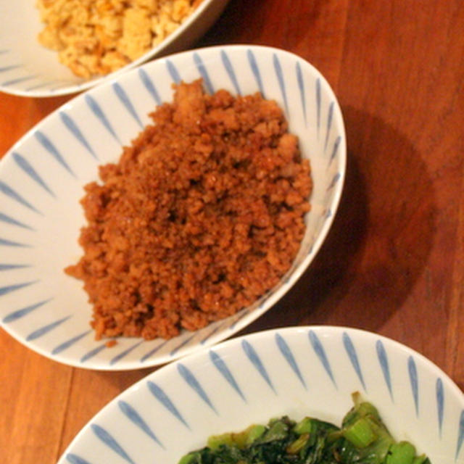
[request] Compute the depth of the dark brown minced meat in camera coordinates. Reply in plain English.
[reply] Roughly 368 millimeters.
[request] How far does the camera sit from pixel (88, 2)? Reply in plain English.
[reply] It's roughly 451 millimeters from the lens.
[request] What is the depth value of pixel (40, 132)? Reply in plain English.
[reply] 418 millimeters.
